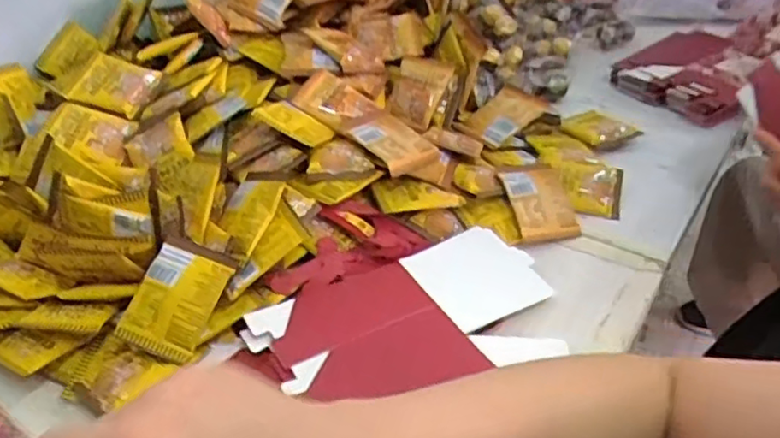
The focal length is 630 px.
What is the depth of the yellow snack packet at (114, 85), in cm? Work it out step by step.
Edges: (62, 76), (148, 103)
Actual size: about 9.6 cm
Size in the image = sqrt((148 - 62)^2 + (103 - 76)^2) = 90 px
Distance from the camera = focal length * actual size / size in the image = 630 * 9.6 / 90 = 67.2 cm
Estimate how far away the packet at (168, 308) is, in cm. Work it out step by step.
Edges: (202, 246), (150, 353)
Actual size: about 9.7 cm
Size in the image = sqrt((202 - 150)^2 + (353 - 246)^2) = 119 px
Distance from the camera = focal length * actual size / size in the image = 630 * 9.7 / 119 = 51.4 cm
